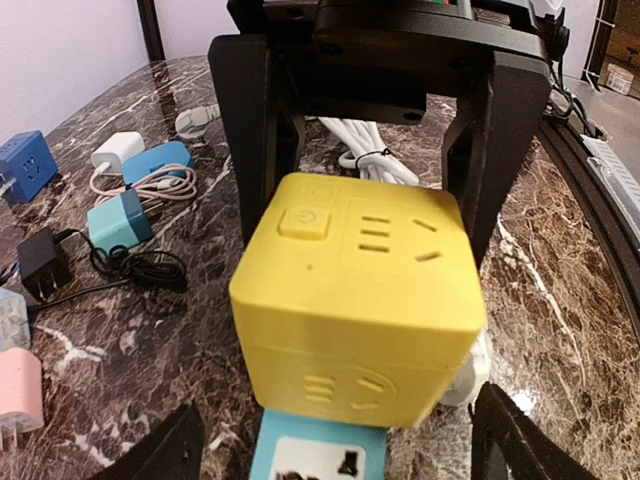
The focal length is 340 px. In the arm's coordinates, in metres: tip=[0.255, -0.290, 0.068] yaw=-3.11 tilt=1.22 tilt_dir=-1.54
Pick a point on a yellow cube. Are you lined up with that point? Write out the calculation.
Yellow cube: pixel (358, 305)
Spot straight below the gripper: (321, 433)
Error right in the image ≈ 0.009 m
Error up in the image ≈ 0.013 m
Image right, in the arm's axes = (cos(yaw), sin(yaw)) = (cos(-3.11), sin(-3.11)) = (-1.000, -0.032)
Image up, in the arm's axes = (-sin(yaw), cos(yaw)) = (0.032, -1.000)
Move = error right × image right + error up × image up = 0.009 × (-1.000, -0.032) + 0.013 × (0.032, -1.000) = (-0.009, -0.013) m
New position = tip + move = (0.255, -0.290) + (-0.009, -0.013) = (0.246, -0.303) m
Distance to move = √((-0.009)² + (-0.013)²) = 0.016 m
Lined up (within 0.02 m)? 0.016 < 0.02, so yes
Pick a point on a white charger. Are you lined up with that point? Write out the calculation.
White charger: pixel (123, 145)
Spot straight below the gripper: (321, 433)
Error right in the image ≈ -0.190 m
Error up in the image ≈ 0.253 m
Image right, in the arm's axes = (cos(yaw), sin(yaw)) = (cos(-3.11), sin(-3.11)) = (-1.000, -0.032)
Image up, in the arm's axes = (-sin(yaw), cos(yaw)) = (0.032, -1.000)
Move = error right × image right + error up × image up = -0.190 × (-1.000, -0.032) + 0.253 × (0.032, -1.000) = (0.198, -0.247) m
New position = tip + move = (0.255, -0.290) + (0.198, -0.247) = (0.453, -0.537) m
Distance to move = √(0.198² + (-0.247)²) = 0.317 m
Lined up (within 0.02 m)? 0.317 ≥ 0.02, so no
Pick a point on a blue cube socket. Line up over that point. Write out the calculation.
Blue cube socket: pixel (118, 222)
Spot straight below the gripper: (321, 433)
Error right in the image ≈ -0.139 m
Error up in the image ≈ 0.135 m
Image right, in the arm's axes = (cos(yaw), sin(yaw)) = (cos(-3.11), sin(-3.11)) = (-1.000, -0.032)
Image up, in the arm's axes = (-sin(yaw), cos(yaw)) = (0.032, -1.000)
Move = error right × image right + error up × image up = -0.139 × (-1.000, -0.032) + 0.135 × (0.032, -1.000) = (0.143, -0.131) m
New position = tip + move = (0.255, -0.290) + (0.143, -0.131) = (0.398, -0.421) m
Distance to move = √(0.143² + (-0.131)²) = 0.194 m
Already lined up (within 0.02 m)? 0.194 ≥ 0.02, so no
